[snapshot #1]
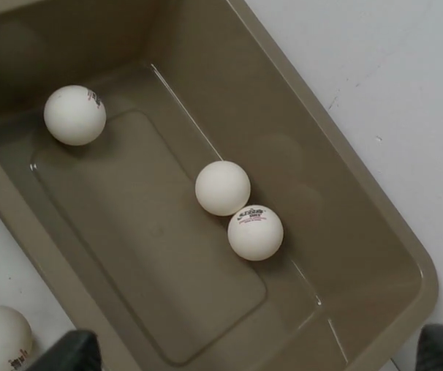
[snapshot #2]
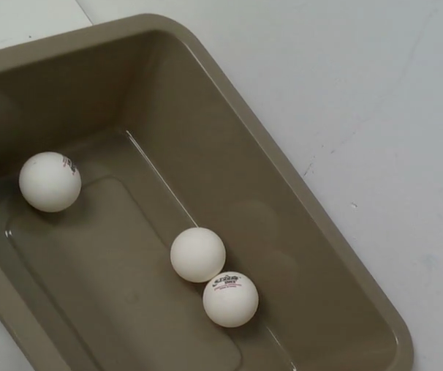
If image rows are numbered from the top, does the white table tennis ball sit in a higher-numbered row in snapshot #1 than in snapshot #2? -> no
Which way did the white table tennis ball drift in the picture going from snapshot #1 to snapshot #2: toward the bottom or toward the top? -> toward the bottom
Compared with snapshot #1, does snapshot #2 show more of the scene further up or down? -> up
